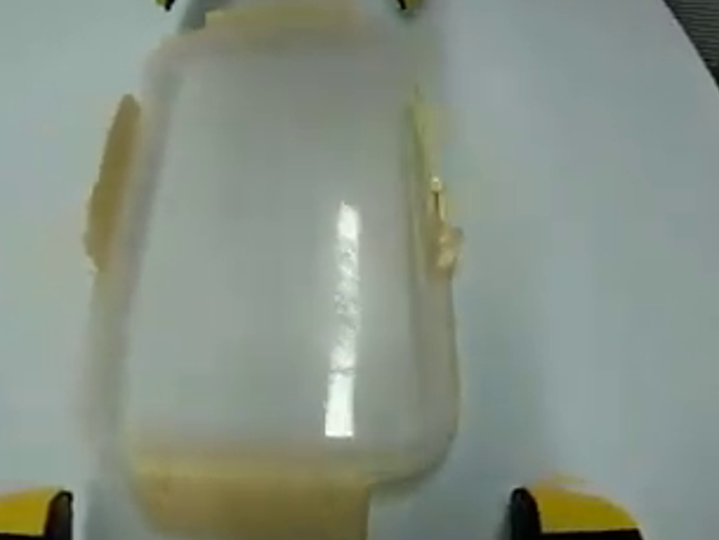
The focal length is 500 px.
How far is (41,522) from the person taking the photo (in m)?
0.077

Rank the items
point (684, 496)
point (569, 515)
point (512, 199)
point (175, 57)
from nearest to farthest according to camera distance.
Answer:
1. point (569, 515)
2. point (684, 496)
3. point (512, 199)
4. point (175, 57)

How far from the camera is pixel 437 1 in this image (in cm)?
20.7

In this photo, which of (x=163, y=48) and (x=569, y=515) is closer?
(x=569, y=515)

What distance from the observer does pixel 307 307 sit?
148mm

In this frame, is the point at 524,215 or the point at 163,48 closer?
the point at 524,215

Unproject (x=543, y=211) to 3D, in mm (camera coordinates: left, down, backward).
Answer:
(-62, -19, -160)

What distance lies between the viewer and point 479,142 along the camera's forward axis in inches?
6.76

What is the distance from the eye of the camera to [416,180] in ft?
0.541

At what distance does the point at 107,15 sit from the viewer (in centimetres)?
21.8

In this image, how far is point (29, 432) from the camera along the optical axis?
0.431 feet

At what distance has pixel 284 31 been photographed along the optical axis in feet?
0.655

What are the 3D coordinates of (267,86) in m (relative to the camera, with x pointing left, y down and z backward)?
(0.036, -0.073, -0.186)

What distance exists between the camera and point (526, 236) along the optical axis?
15.6cm

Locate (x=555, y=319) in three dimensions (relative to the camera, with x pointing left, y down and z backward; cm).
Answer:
(-6.0, 1.5, -14.4)

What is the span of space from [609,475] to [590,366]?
0.110 ft

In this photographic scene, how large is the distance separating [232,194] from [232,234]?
0.051ft

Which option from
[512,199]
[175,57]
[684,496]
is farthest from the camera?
[175,57]

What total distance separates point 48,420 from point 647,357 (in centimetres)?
19.2

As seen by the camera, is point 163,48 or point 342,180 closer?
point 342,180

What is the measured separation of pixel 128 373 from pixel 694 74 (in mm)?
272

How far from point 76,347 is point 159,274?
3.8 centimetres
